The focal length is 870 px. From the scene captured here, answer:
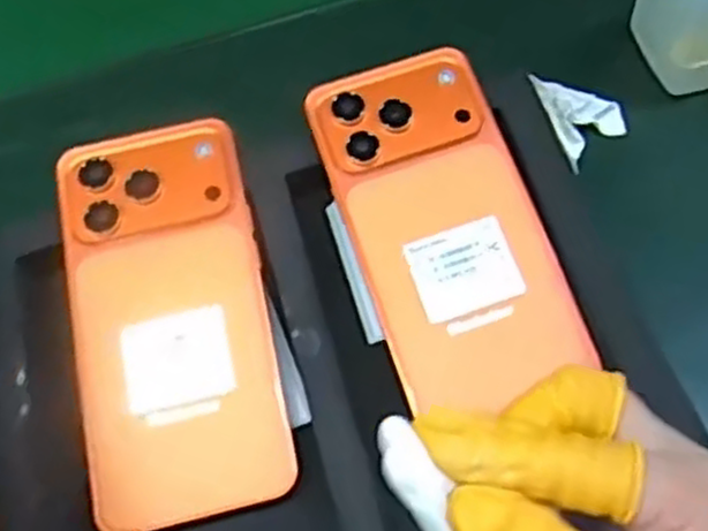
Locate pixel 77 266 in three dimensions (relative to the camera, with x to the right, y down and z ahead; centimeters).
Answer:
(-11.3, 0.0, 36.6)

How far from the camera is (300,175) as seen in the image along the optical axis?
38.2cm

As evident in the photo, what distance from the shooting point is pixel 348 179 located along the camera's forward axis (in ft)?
1.21

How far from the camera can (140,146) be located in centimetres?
37.9

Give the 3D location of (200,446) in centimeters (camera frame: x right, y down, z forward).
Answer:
(-5.8, 6.8, 33.7)

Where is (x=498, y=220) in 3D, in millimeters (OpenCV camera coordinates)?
(60, -19, 356)

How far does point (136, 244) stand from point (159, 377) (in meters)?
0.06

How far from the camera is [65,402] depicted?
346mm

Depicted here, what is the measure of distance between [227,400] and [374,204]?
0.322 ft

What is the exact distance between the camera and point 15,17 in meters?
0.84

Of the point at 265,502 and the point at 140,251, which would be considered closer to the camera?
the point at 265,502

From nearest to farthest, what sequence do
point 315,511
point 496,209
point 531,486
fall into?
1. point 531,486
2. point 315,511
3. point 496,209

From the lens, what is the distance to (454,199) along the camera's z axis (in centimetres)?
36.2

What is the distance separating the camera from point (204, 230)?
365mm

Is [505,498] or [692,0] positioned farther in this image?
[692,0]

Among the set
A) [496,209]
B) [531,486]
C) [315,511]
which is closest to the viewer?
[531,486]

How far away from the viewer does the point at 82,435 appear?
34.1 cm

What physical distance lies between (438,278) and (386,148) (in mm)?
63

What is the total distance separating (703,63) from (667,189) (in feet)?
0.20

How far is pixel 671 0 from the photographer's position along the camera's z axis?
1.222 feet

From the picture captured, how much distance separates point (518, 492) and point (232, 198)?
208 millimetres

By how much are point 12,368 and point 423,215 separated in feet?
0.57

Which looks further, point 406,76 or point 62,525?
point 406,76
